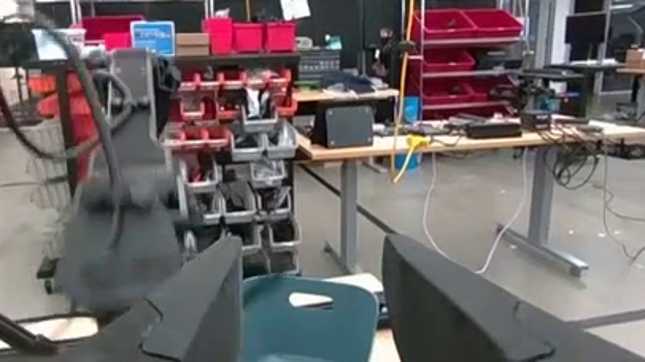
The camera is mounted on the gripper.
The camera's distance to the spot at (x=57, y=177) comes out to 2.65 meters.
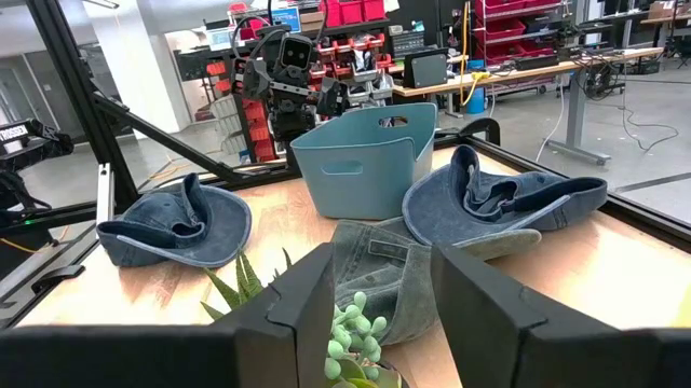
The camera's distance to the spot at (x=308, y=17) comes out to 2.22 meters.
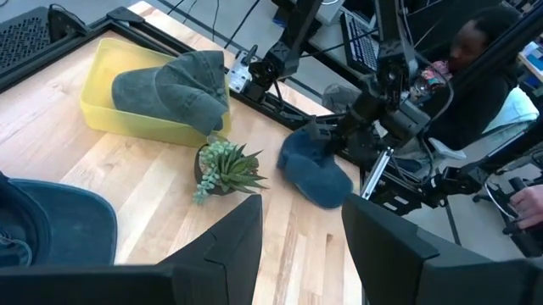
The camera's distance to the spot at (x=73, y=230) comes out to 0.36 meters.
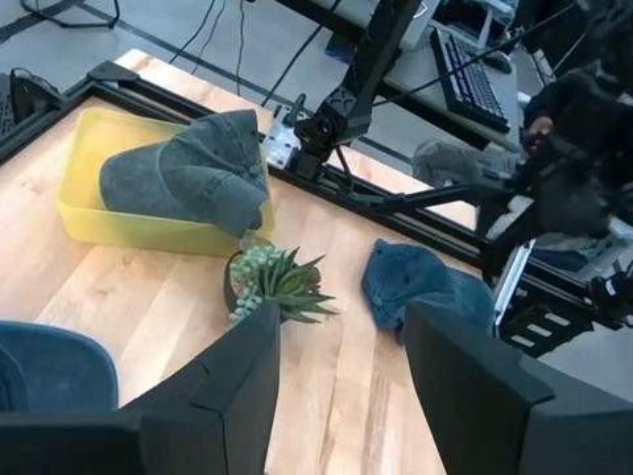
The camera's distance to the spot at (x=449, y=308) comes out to 0.60 meters.
